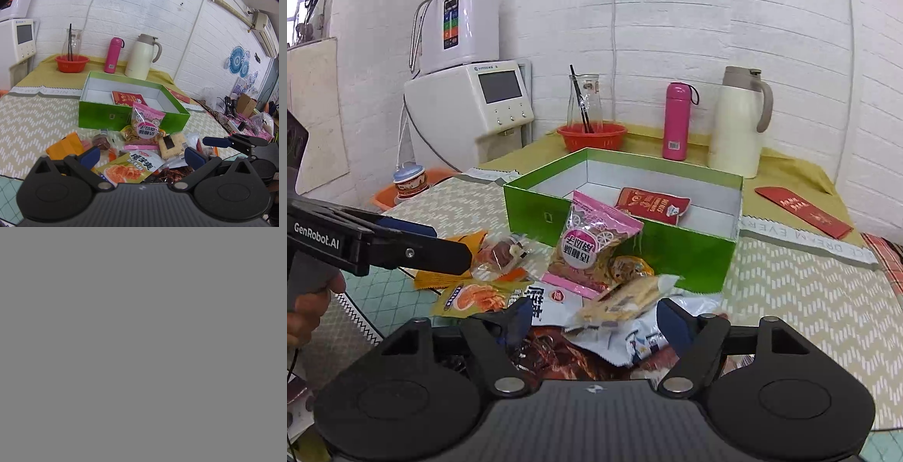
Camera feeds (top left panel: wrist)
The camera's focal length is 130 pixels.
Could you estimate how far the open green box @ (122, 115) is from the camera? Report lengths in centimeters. 28 cm.
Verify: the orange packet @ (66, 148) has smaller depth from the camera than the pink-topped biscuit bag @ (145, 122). Yes.
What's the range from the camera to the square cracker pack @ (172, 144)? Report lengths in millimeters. 267 mm.
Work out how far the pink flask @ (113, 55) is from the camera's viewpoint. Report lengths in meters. 0.62 m.
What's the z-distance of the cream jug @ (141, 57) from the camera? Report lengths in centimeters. 64 cm.
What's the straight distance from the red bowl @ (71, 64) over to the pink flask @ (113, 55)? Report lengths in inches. 9 in.
